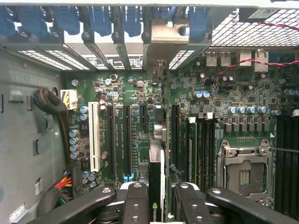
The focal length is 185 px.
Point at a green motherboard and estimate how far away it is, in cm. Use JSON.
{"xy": [139, 100], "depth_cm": 23.6}
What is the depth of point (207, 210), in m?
0.079
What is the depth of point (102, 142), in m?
0.235
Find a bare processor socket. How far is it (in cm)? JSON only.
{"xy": [243, 173], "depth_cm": 24.5}
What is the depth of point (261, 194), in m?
0.247
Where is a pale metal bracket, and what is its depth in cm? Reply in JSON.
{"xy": [166, 30], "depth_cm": 11.8}
